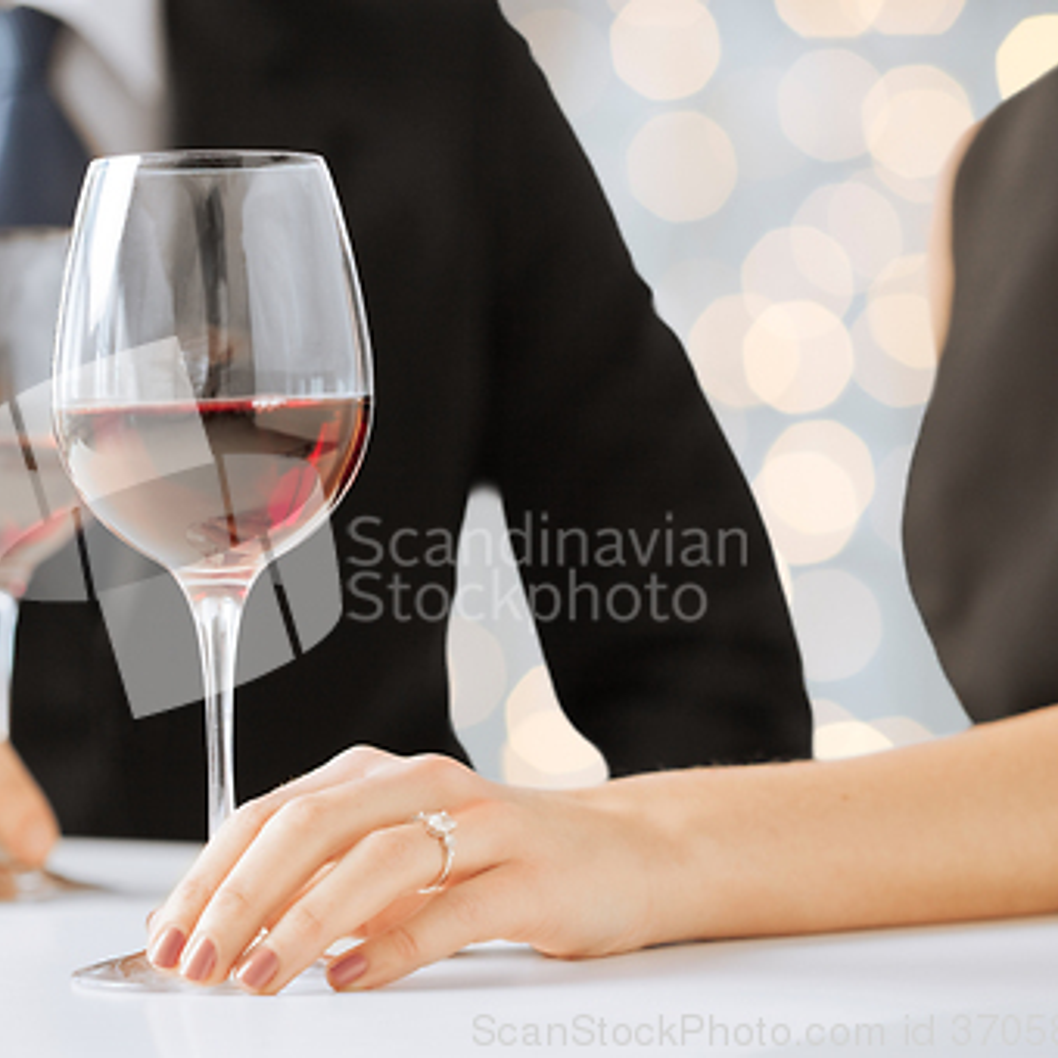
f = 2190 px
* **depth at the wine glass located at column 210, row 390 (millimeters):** 558
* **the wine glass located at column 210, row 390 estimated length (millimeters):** 215
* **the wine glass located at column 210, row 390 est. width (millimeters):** 80
